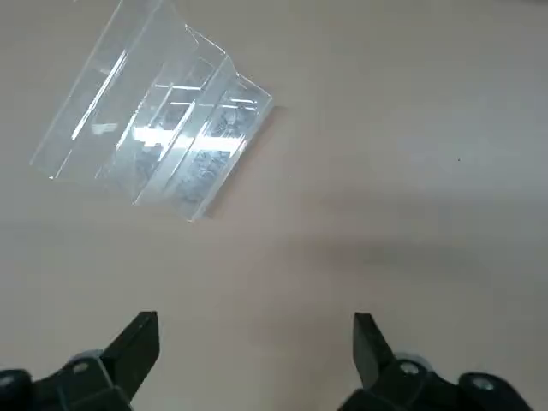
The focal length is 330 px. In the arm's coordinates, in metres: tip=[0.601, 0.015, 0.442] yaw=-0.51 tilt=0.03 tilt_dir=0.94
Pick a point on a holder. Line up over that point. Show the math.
Holder: at (155, 145)
Going straight down, the gripper lands at: (274, 213)
Offset right in the picture: about -0.165 m
Offset up in the picture: about 0.111 m
Picture right, in the arm's axes = (cos(yaw), sin(yaw)) = (cos(-0.51), sin(-0.51)) = (0.873, -0.488)
Picture up, in the arm's axes = (-sin(yaw), cos(yaw)) = (0.488, 0.873)
Move = offset right * picture right + offset up * picture up = -0.165 * (0.873, -0.488) + 0.111 * (0.488, 0.873) = (-0.090, 0.177) m
Target = tip + move = (0.601, 0.015) + (-0.090, 0.177) = (0.511, 0.192) m
Length of the move = sqrt((-0.090)^2 + 0.177^2) = 0.199 m
Lined up before the move (within 0.02 m)? 0.199 >= 0.02, so no
